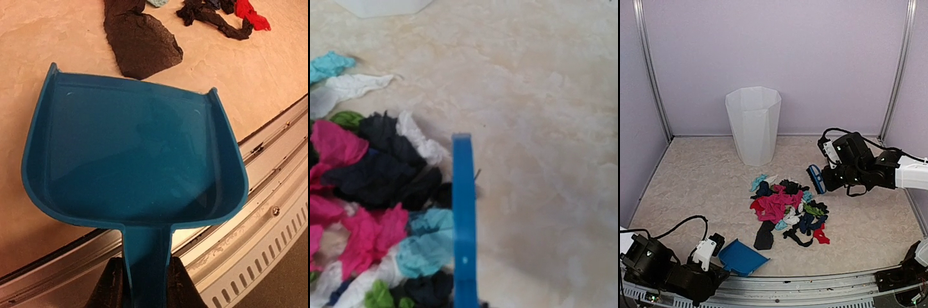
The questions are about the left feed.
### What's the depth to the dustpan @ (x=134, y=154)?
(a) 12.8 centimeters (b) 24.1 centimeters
(a)

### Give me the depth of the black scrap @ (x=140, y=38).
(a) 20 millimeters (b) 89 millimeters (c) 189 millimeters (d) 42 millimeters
(c)

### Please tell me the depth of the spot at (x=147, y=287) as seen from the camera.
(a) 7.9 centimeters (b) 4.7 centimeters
(a)

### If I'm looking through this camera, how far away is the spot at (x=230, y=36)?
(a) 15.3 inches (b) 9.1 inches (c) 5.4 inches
(b)

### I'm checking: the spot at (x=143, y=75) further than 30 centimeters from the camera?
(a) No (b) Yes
(a)

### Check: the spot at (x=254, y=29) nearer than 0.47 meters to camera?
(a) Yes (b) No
(a)

